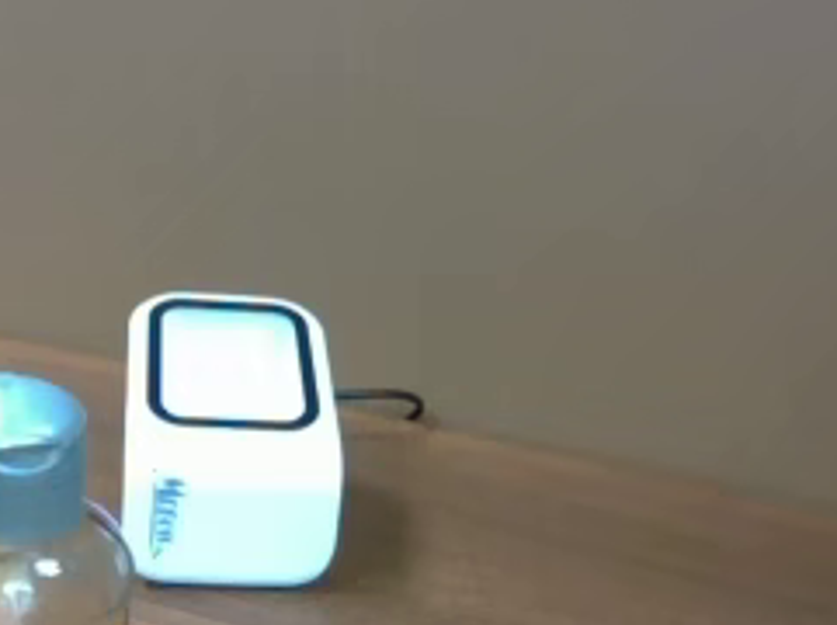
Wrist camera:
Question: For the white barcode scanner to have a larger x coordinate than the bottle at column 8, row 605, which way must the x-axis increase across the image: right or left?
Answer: right

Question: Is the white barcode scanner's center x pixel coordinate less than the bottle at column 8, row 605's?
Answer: no

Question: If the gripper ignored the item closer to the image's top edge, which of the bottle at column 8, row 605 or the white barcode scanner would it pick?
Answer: the bottle

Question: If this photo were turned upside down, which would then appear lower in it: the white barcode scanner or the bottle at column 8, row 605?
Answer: the white barcode scanner

